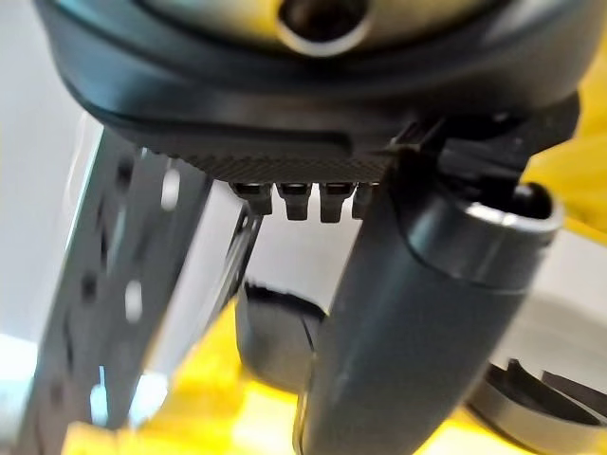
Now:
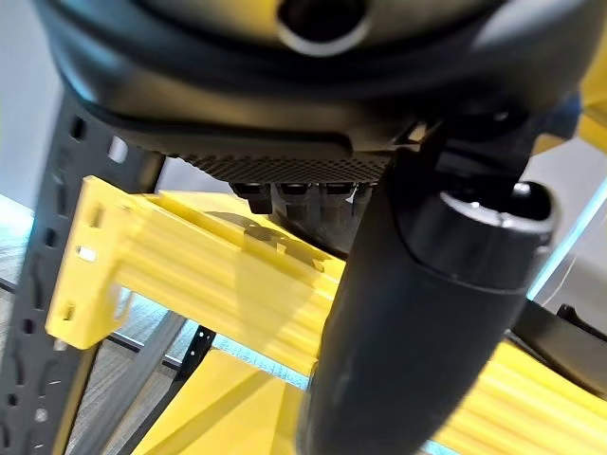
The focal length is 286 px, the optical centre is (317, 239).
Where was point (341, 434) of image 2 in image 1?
moved
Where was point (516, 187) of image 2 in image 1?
on the gripper
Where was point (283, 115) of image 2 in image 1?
on the gripper
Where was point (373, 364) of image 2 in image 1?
on the gripper
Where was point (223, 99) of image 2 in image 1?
on the gripper
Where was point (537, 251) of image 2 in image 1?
on the gripper
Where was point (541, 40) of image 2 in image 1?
on the gripper
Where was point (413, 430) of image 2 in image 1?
on the gripper
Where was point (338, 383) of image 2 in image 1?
on the gripper
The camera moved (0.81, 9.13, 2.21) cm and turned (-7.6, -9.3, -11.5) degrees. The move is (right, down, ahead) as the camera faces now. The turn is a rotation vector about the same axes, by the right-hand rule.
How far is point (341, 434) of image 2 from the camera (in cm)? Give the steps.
In image 1: it moved, so can't triangulate
Depth by eye ≈ 8.3 cm
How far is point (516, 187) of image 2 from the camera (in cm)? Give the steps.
In image 1: it moves with the camera, so can't triangulate
Depth by eye ≈ 6.2 cm
